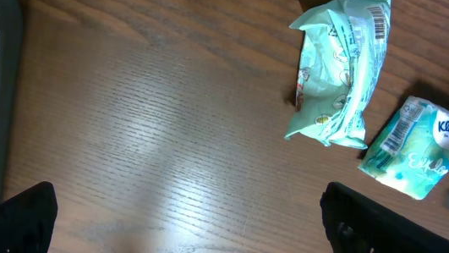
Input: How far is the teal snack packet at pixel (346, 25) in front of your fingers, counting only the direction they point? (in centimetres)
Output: Around 11.5 centimetres to go.
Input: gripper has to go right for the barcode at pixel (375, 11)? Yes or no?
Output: yes
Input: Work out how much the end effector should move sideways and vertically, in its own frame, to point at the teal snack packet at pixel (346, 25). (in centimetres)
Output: The gripper should go 10.7 centimetres right and 3.7 centimetres up.
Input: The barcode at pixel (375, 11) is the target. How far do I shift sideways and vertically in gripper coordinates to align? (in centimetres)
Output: Aligning the claw with the barcode at pixel (375, 11) in the gripper's own frame takes 13.2 centimetres right and 4.5 centimetres up.
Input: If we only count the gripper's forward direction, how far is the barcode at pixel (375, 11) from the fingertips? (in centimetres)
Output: Roughly 12.8 centimetres ahead of the tips.
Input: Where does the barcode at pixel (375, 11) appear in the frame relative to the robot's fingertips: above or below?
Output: The barcode at pixel (375, 11) appears above the robot's fingertips in the frame.
